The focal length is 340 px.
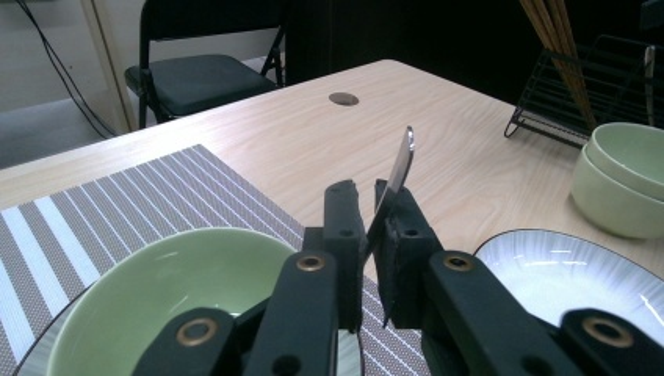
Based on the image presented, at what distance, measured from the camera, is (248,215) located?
32.2 cm

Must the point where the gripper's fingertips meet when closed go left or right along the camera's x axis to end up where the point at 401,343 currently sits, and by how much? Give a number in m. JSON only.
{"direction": "right", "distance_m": 0.039}

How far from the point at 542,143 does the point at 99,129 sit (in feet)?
5.14

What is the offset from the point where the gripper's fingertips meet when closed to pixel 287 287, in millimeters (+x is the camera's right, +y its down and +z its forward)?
(-17, 9, -58)

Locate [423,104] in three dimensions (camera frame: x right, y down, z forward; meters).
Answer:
(0.153, -0.141, 0.572)

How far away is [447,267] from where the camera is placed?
0.205ft

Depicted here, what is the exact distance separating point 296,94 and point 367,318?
389 millimetres

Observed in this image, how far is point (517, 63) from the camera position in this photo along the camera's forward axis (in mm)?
1026

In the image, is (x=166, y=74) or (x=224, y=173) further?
(x=166, y=74)

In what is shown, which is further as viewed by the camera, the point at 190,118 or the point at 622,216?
the point at 190,118

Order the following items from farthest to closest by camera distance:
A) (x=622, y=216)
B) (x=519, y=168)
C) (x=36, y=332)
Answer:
(x=519, y=168)
(x=622, y=216)
(x=36, y=332)

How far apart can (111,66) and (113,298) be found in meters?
1.44

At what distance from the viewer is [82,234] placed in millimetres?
282

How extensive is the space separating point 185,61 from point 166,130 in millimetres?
889

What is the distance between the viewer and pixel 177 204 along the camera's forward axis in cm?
32.2

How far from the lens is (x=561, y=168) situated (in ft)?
1.51

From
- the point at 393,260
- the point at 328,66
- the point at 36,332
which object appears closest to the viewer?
the point at 393,260

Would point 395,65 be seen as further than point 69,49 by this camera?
No

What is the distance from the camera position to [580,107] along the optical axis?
0.46 m

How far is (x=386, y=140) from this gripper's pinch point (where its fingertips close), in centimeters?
36.1

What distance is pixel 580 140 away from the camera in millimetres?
517

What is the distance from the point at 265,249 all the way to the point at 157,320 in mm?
73

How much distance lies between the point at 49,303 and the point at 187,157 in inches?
7.45

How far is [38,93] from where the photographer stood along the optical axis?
1.18 meters

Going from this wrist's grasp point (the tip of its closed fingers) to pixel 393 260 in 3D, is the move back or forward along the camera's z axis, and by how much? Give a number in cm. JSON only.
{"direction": "back", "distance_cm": 4.4}

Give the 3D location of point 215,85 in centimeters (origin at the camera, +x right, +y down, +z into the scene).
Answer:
(-36.6, -31.8, 105.3)

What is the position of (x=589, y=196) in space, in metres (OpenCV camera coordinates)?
(0.270, 0.009, 0.354)
